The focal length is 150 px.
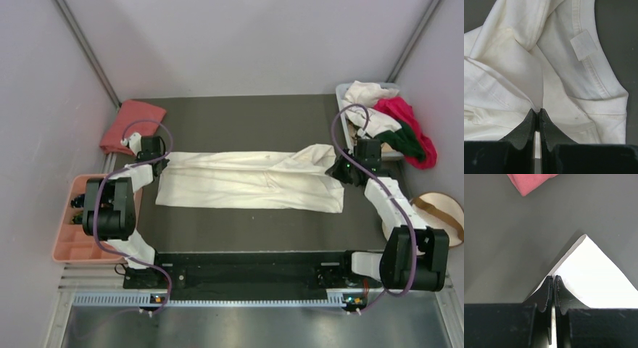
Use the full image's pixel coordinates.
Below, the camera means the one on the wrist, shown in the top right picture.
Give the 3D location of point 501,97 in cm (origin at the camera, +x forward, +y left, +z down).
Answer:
(16.2, 5.3, 1.2)

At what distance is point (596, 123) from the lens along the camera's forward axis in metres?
0.216

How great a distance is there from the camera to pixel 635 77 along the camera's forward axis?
193 millimetres

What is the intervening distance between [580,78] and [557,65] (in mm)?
38

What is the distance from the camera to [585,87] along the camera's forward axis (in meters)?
0.215

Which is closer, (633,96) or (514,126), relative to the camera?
(633,96)

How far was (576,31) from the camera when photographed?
0.670ft

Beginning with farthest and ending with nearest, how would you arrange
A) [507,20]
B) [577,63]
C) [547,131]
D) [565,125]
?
[565,125] → [577,63] → [507,20] → [547,131]

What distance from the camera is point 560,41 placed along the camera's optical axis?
21.4cm

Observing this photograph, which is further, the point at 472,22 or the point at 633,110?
the point at 472,22

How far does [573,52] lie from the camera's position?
0.689 feet

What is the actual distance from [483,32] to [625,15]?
0.555ft

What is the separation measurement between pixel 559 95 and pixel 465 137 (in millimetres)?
251

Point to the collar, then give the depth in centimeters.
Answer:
(589, 70), 20.8 centimeters

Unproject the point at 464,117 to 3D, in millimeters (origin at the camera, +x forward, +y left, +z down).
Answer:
(313, 184, 64)

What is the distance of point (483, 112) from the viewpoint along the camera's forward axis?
28.4 centimetres

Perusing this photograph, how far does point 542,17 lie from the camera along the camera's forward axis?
0.198 m

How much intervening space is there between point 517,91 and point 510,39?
0.277ft
